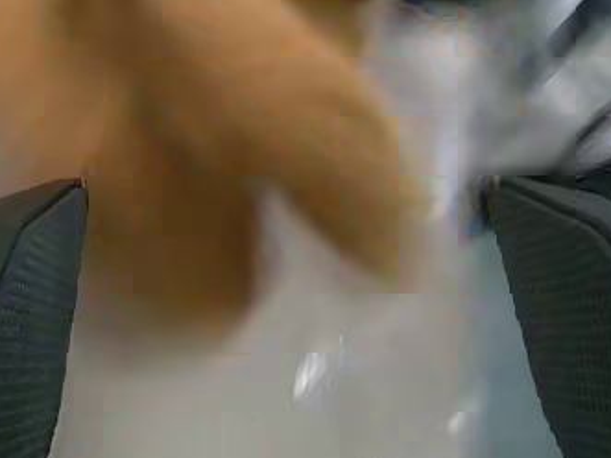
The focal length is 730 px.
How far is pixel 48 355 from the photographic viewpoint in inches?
3.17

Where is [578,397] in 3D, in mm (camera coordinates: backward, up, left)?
(-82, -18, -28)

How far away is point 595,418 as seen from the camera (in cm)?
7.9

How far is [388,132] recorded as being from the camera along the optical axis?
11.8cm

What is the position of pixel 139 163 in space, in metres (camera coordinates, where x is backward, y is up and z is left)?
(-0.117, 0.011, 0.027)

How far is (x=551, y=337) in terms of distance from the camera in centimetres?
8.9

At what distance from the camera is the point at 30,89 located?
0.112 metres

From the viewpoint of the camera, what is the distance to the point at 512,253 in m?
0.101

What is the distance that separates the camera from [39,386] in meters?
0.077

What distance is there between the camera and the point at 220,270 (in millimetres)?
126

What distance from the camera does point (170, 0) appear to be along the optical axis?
0.119 metres
